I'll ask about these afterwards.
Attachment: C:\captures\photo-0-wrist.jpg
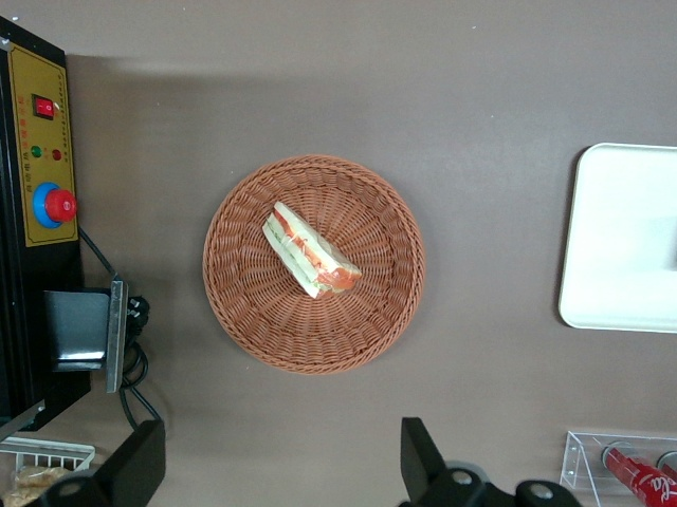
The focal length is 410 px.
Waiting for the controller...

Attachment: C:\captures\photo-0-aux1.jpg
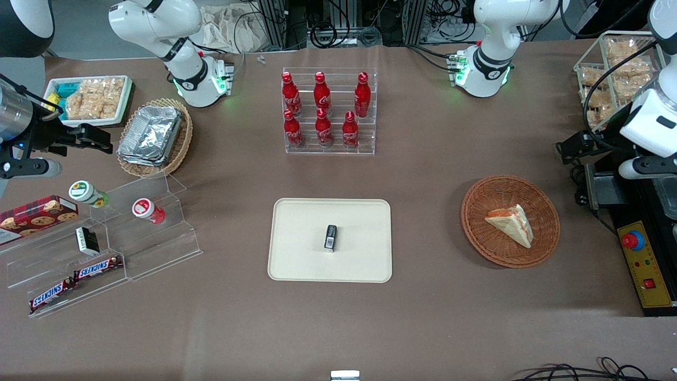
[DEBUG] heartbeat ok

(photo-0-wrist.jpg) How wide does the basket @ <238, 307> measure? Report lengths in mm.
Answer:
294 mm
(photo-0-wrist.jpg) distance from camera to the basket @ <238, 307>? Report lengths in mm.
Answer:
574 mm
